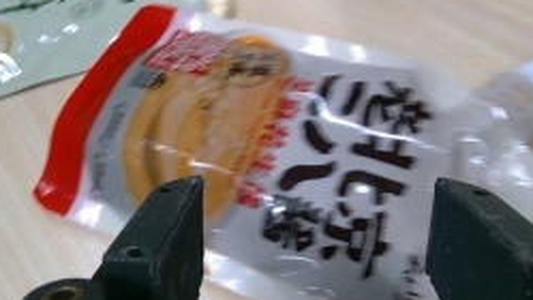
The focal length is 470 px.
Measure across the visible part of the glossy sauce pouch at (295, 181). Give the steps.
Physical size ≈ 8.8 cm
Opposite edges: (249, 296), (351, 46)
Size in pixels = √((351 − 249)² + (296 − 46)²) = 270 px
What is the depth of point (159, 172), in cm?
15.0
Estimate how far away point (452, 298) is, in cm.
8.8
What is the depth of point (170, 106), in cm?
15.7
